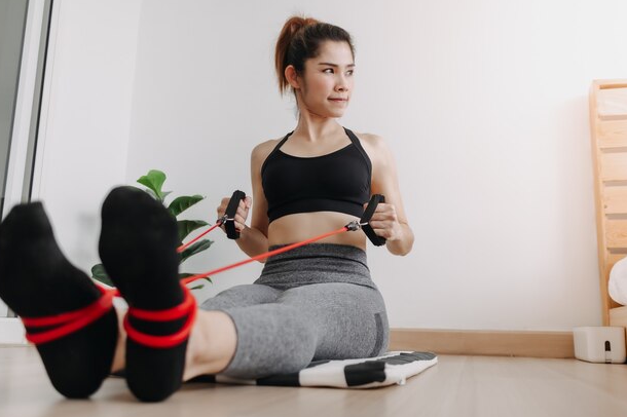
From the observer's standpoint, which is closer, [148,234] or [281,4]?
[148,234]

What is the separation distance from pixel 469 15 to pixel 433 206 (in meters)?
0.89

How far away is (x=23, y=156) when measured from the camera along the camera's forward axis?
252 centimetres

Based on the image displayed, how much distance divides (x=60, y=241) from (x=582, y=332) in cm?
217

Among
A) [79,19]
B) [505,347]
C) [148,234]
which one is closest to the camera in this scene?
[148,234]

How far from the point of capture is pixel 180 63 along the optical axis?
3.11 meters

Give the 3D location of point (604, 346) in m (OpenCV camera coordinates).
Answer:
(1.01, 0.48, 2.08)

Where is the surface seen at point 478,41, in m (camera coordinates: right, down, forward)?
(0.74, -0.75, 2.69)

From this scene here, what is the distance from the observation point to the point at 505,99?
103 inches

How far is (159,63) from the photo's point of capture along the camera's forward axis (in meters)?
3.15

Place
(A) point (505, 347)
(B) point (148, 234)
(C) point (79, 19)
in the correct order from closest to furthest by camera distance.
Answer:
1. (B) point (148, 234)
2. (A) point (505, 347)
3. (C) point (79, 19)

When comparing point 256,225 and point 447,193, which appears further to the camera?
point 447,193

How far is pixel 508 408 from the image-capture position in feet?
2.88

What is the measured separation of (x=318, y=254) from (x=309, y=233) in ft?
0.32

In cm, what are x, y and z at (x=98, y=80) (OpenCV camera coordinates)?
(-106, -63, 293)

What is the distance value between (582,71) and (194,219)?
73.8 inches

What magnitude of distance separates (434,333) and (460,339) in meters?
0.11

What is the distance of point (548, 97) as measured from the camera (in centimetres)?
258

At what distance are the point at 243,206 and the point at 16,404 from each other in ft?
2.89

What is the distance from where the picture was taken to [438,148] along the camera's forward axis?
267cm

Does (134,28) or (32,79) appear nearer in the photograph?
(32,79)

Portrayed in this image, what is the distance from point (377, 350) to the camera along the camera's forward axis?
4.63ft

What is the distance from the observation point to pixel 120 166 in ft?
10.1
